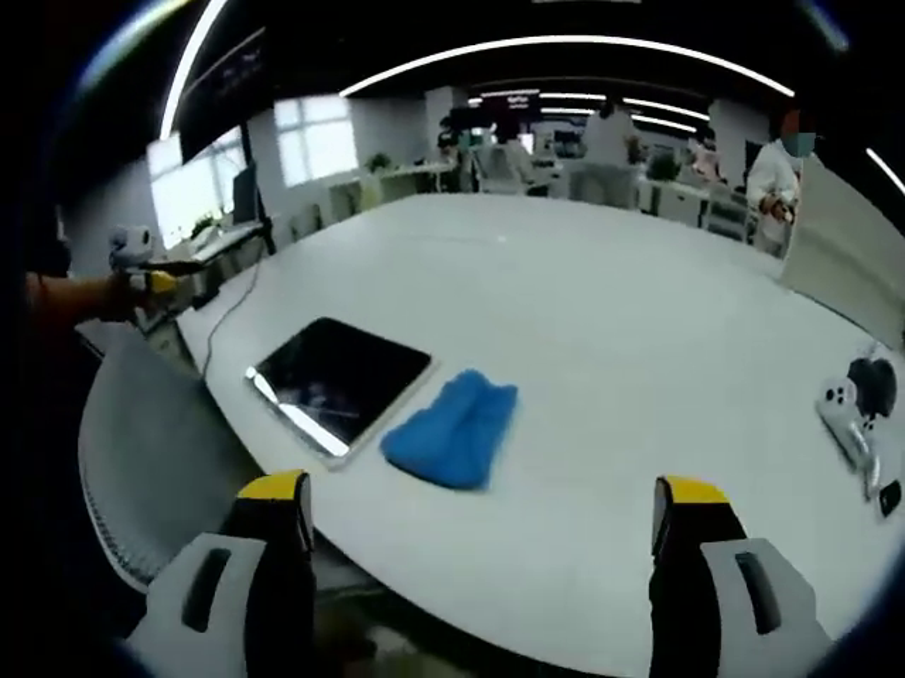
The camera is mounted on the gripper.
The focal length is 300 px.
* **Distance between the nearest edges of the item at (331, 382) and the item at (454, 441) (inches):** 1.3
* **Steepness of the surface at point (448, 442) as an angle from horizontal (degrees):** 10
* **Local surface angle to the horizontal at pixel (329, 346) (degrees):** 0
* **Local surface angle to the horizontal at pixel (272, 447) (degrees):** 0
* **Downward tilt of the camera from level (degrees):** 36
